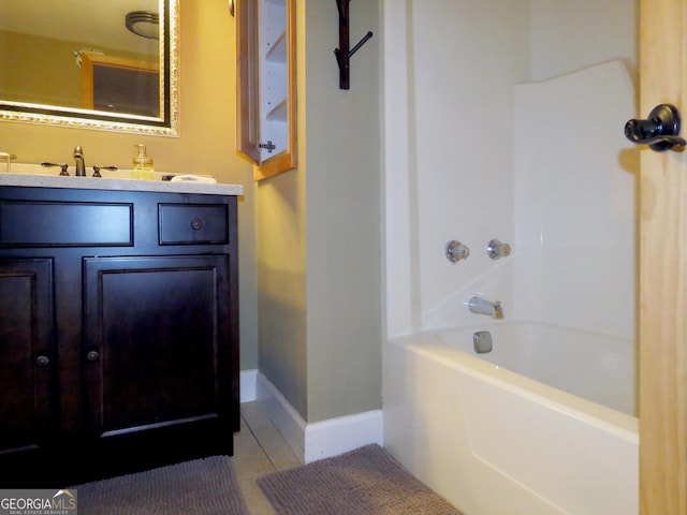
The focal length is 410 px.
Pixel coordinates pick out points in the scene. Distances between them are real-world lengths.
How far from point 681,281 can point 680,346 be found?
0.08 meters

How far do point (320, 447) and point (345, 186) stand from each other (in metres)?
0.85

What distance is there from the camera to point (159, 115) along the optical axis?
1.66m

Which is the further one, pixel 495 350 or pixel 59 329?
pixel 495 350

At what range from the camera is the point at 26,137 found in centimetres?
147

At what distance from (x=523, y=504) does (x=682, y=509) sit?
0.41 m

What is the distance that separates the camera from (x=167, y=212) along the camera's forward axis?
3.94ft

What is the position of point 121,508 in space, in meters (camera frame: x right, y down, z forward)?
(-0.58, 0.66, 1.08)

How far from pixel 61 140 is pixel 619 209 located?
202 cm

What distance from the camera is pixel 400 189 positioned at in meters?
1.39

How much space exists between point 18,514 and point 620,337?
1.84m

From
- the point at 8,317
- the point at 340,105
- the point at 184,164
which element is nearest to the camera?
the point at 8,317

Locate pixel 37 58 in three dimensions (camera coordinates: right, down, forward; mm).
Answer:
(-1103, -717, 1479)

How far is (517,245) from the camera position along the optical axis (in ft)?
5.57

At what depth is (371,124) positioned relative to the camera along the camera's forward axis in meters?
1.39

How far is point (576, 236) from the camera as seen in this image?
1.57m

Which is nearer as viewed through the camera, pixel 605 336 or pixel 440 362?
pixel 440 362

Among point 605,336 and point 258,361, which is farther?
point 258,361

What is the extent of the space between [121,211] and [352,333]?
786mm

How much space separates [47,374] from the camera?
1094 mm

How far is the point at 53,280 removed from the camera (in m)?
1.09

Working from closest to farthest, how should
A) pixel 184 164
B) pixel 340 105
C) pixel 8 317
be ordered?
pixel 8 317, pixel 340 105, pixel 184 164

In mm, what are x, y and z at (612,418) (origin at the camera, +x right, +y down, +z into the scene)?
(495, 297, 756)
